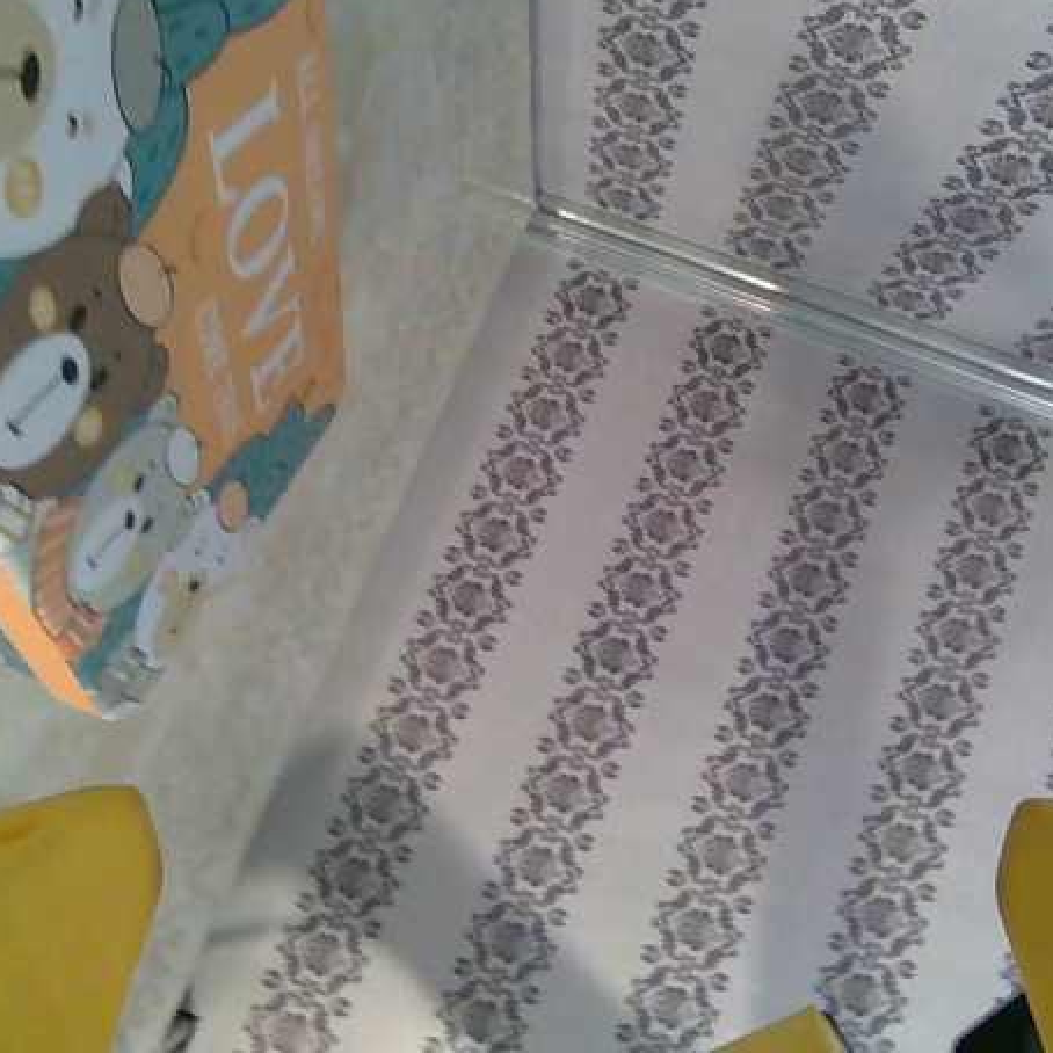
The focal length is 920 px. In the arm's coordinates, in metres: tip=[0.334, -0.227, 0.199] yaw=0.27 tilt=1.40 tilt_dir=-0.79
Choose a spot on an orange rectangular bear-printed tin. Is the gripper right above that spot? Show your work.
Orange rectangular bear-printed tin: at (189, 335)
Where the gripper would land: left of the image
Offset right in the image ≈ 0.047 m
Offset up in the image ≈ -0.097 m
Image right, in the arm's axes = (cos(yaw), sin(yaw)) = (cos(0.27), sin(0.27)) = (0.964, 0.267)
Image up, in the arm's axes = (-sin(yaw), cos(yaw)) = (-0.267, 0.964)
Move = offset right * image right + offset up * image up = 0.047 * (0.964, 0.267) + (-0.097) * (-0.267, 0.964) = (0.071, -0.081) m
Target = tip + move = (0.334, -0.227) + (0.071, -0.081) = (0.405, -0.308) m
Length of the move = sqrt(0.071^2 + (-0.081)^2) = 0.108 m
Lined up (within 0.02 m)? 0.108 >= 0.02, so no
